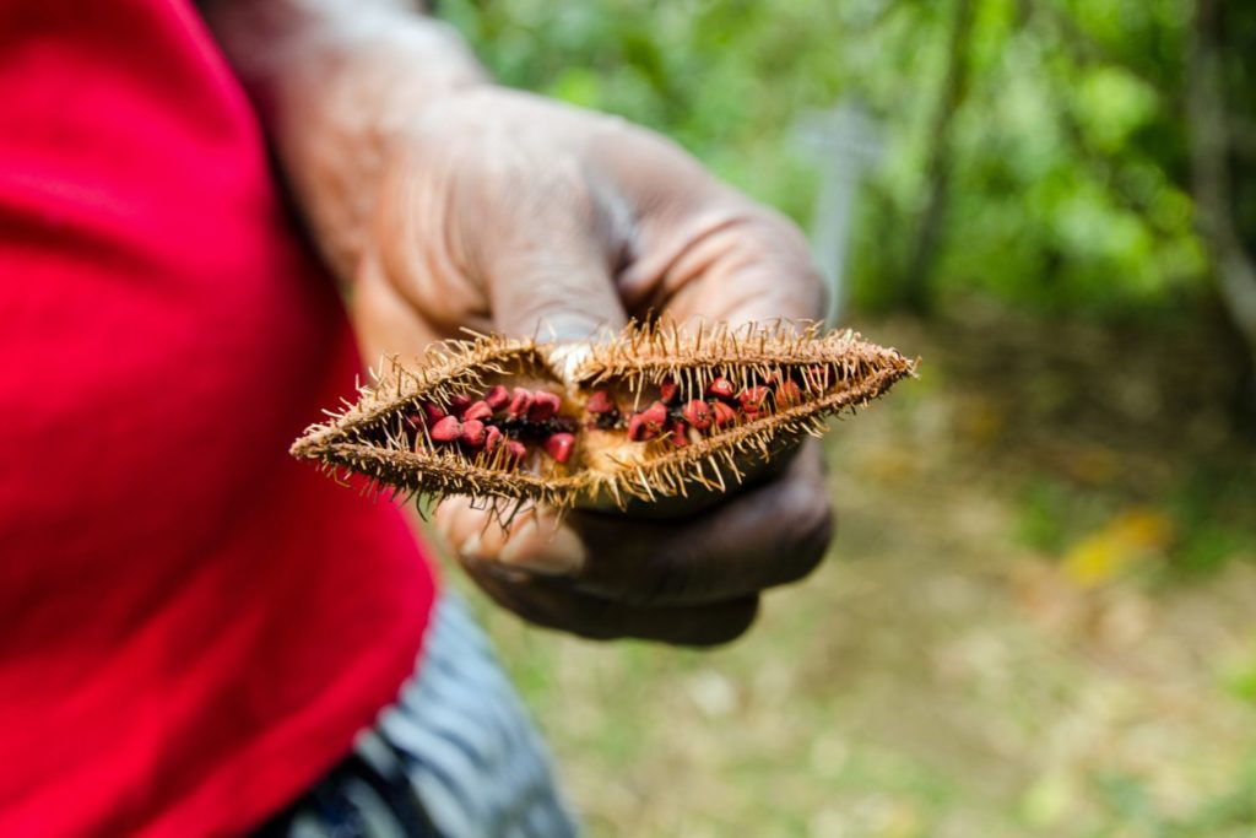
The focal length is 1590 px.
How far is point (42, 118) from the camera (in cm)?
25.2
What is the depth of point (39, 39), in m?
0.253
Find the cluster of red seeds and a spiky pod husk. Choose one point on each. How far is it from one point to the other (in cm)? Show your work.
Cluster of red seeds: pixel (693, 409), depth ≈ 23.3 cm
Spiky pod husk: pixel (604, 437), depth ≈ 24.4 cm
Gap in the image plane ≈ 1.4 cm
Depth gap = 24.4 - 23.3 = 1.1 cm
Straight-line distance = √(gap in the image plane² + depth gap²) = √(1.4² + 1.1²) = 1.8 cm
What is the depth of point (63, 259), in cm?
24.7
